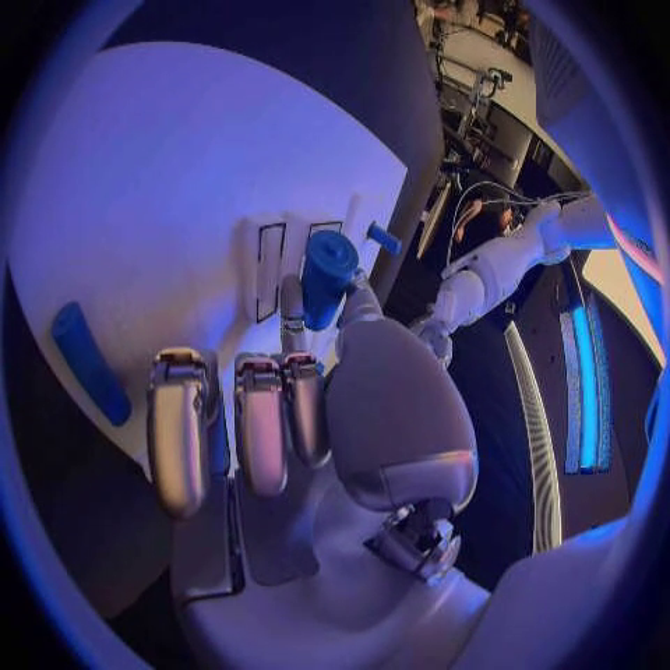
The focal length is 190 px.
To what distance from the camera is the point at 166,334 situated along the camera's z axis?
7.7 centimetres

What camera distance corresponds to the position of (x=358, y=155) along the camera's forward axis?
0.136 meters

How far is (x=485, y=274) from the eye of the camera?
1.018 feet

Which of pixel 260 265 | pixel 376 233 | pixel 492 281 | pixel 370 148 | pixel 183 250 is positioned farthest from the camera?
pixel 492 281

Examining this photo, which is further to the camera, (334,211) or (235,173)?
(334,211)

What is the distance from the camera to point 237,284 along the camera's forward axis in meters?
0.107

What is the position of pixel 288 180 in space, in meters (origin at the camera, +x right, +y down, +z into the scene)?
(-0.025, -0.076, 0.098)

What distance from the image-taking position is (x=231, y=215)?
81 mm

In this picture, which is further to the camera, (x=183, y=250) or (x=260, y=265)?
(x=260, y=265)

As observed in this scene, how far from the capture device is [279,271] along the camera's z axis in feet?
0.379

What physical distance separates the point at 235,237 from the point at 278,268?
0.031 m

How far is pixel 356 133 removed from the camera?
0.391ft

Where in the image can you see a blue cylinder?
(328, 272)

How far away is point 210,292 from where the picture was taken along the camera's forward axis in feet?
0.302

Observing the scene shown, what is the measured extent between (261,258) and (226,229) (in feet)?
0.078

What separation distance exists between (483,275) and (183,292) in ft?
1.547

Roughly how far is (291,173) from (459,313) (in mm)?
363

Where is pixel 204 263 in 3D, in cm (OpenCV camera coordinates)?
(-6.5, -3.0, 8.1)
